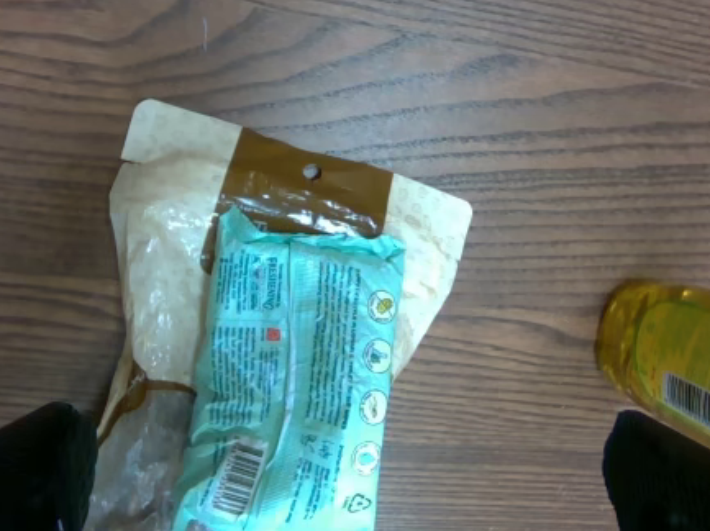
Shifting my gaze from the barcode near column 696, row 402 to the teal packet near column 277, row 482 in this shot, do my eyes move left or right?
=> Left
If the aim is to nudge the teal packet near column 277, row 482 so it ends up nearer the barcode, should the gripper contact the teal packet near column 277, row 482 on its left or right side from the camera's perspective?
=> Left
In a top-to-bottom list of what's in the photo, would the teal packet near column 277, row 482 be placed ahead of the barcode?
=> No
